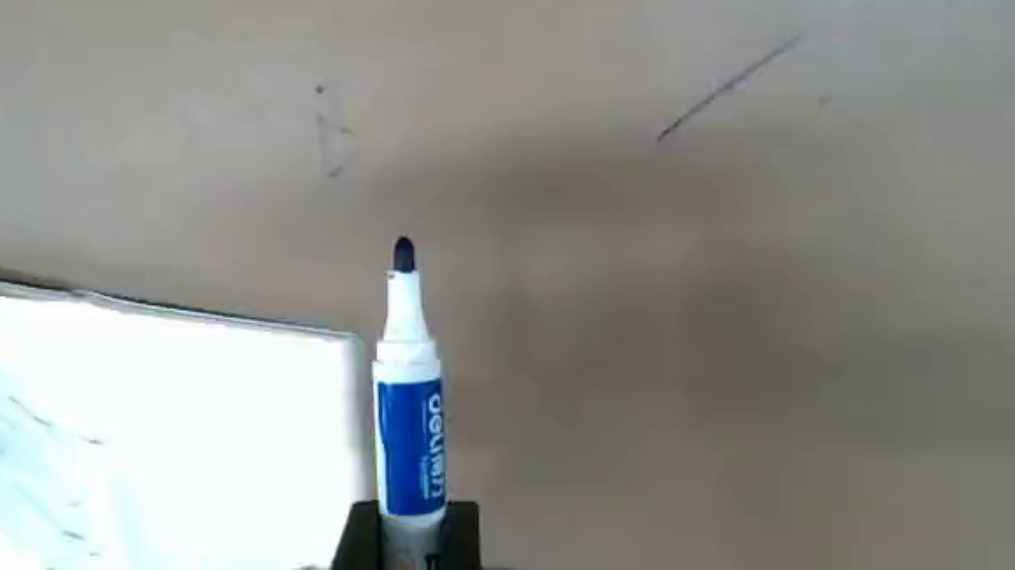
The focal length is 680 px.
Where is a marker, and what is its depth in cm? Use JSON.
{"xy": [405, 369], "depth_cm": 13.7}
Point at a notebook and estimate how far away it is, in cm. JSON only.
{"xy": [170, 451], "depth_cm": 31.1}
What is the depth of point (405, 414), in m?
0.14
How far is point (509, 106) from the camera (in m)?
0.21
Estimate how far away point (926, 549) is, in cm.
20.5
